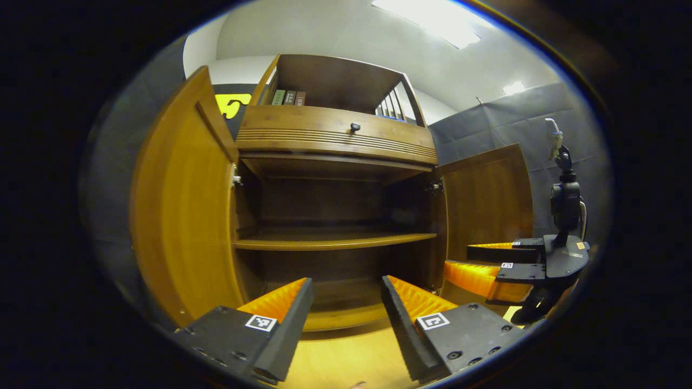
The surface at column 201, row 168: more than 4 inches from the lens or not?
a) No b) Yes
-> b
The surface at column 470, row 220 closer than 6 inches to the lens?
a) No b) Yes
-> a
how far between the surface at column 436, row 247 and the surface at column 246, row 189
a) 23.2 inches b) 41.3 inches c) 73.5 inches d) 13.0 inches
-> a
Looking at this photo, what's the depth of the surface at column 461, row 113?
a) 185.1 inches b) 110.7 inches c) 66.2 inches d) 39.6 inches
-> d
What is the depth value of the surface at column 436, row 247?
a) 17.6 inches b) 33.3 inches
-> a
